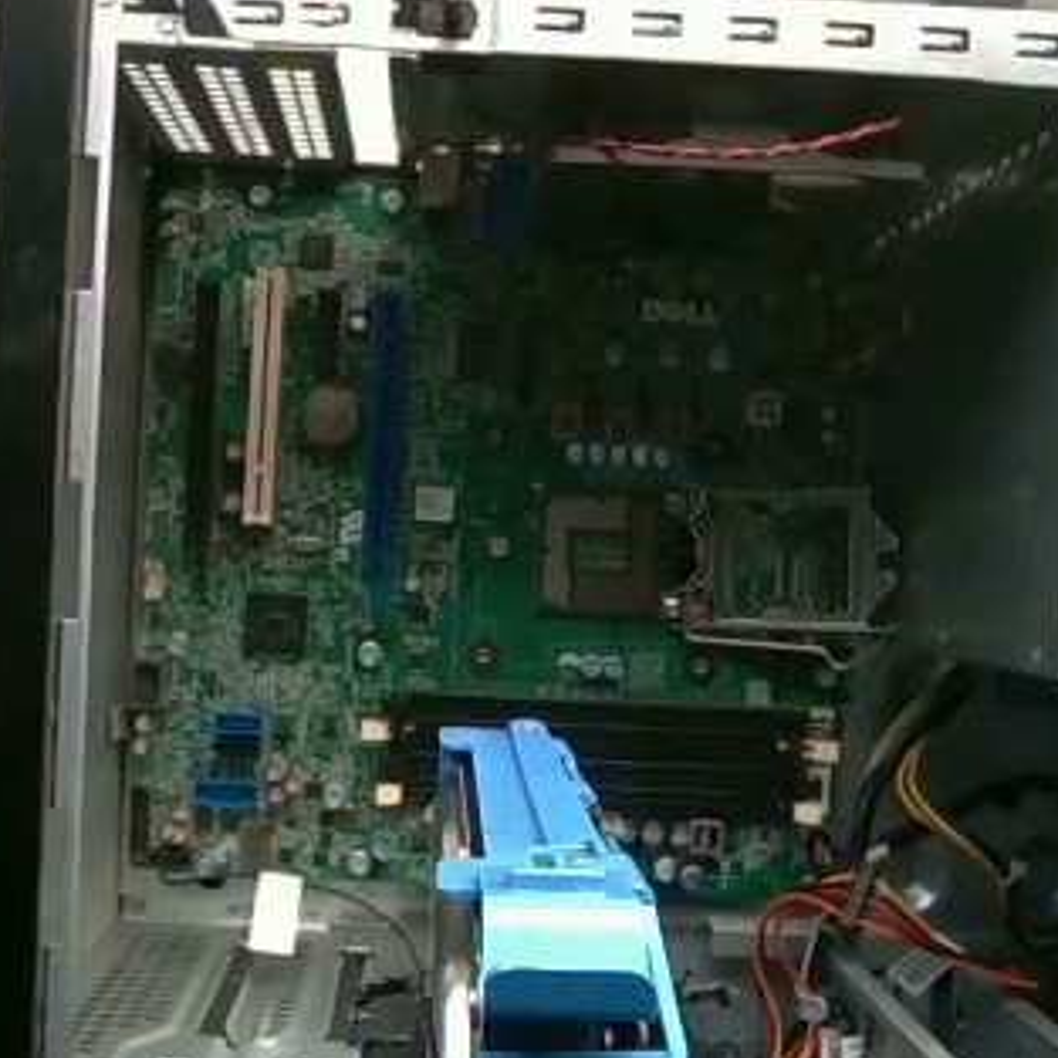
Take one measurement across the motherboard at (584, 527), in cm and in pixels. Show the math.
Actual size ≈ 24.9 cm
Opposite edges: (143, 508), (889, 541)
Size in the image = √((889 - 143)² + (541 - 508)²) = 747 px
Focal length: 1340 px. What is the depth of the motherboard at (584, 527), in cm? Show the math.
Depth = focal length × actual size / size in the image = 1340 × 24.9 / 747 = 44.7 cm
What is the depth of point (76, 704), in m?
0.309
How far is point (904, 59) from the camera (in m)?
0.302
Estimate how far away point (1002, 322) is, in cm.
36.3
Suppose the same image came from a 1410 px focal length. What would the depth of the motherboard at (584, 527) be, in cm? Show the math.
Depth = focal length × actual size / size in the image = 1410 × 24.9 / 747 = 47.0 cm
